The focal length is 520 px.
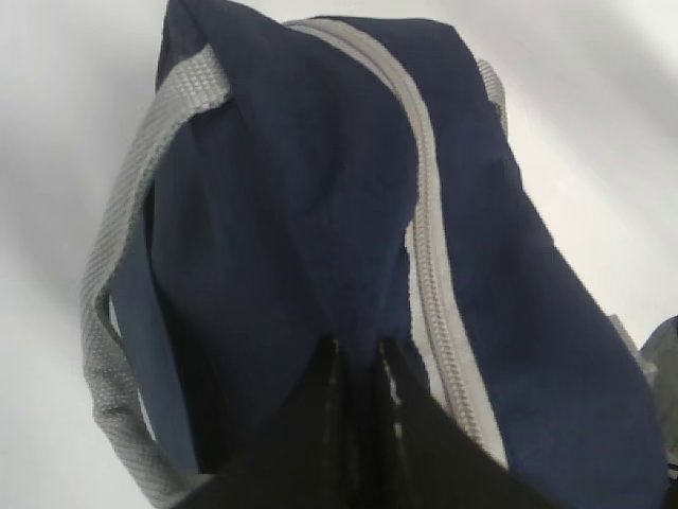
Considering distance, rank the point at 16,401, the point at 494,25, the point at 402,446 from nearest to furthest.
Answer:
1. the point at 402,446
2. the point at 16,401
3. the point at 494,25

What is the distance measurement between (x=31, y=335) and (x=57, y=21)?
7.51 inches

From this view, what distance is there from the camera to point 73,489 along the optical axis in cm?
30.7

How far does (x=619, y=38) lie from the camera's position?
42.4cm

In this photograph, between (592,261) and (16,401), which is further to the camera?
(592,261)

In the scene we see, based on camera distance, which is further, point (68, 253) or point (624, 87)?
point (624, 87)

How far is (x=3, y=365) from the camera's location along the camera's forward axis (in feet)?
0.995

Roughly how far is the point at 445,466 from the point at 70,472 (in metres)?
0.312

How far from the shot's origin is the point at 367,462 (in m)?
0.096

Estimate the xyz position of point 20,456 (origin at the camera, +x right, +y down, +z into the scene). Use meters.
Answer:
(-0.183, 0.126, 0.302)

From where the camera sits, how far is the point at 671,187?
1.398 ft

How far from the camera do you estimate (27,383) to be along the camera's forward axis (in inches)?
12.03

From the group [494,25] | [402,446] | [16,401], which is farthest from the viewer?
[494,25]

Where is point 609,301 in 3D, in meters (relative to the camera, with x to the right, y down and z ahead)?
(0.209, 0.050, 0.407)

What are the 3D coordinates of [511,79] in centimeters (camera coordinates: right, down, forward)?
(13.0, -12.0, 39.8)

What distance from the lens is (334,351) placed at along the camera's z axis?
0.106m

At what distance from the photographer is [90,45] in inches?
12.87

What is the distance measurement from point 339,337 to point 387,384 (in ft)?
0.055

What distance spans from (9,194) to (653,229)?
1.506 feet

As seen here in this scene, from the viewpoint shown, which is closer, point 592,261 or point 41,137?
point 41,137

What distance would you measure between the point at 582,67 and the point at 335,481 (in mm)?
429

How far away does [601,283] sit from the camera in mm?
406

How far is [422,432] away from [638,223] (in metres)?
0.408
